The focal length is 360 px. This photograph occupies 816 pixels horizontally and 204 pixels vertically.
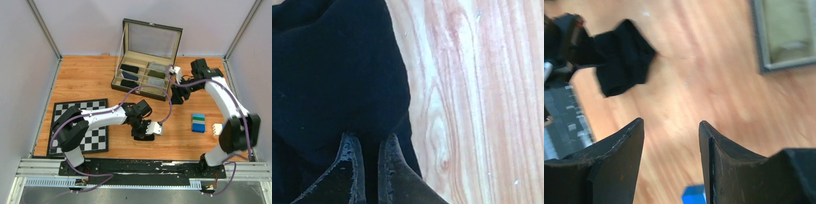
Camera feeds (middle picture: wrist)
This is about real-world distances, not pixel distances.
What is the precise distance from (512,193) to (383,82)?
0.107 m

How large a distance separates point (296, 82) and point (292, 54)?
0.43 inches

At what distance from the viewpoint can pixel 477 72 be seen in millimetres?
172

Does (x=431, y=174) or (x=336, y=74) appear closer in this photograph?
(x=336, y=74)

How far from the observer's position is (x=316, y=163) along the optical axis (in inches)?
5.65

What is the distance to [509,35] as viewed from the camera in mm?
168

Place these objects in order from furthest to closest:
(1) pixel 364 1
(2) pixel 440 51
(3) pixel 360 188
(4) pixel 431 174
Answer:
(4) pixel 431 174, (2) pixel 440 51, (1) pixel 364 1, (3) pixel 360 188

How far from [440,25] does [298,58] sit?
67 mm

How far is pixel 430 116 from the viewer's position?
0.176 meters

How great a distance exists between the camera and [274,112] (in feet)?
0.433

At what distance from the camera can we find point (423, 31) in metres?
0.161

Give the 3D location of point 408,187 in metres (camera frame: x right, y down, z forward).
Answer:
(0.000, 0.022, 0.091)

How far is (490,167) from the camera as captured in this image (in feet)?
0.629

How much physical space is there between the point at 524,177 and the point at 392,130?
91mm

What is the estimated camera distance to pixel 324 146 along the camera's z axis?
0.139m

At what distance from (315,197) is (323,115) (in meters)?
0.056

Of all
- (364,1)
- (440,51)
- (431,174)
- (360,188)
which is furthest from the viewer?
(431,174)

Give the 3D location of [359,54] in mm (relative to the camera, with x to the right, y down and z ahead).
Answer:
(-18, -18, 131)

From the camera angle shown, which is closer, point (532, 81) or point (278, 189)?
point (278, 189)

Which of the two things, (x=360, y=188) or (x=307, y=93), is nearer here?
(x=360, y=188)

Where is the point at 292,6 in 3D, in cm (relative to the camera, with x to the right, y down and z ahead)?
(-4.5, -3.8, 13.6)

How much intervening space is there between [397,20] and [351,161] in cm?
7.5

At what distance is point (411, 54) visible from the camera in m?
0.164
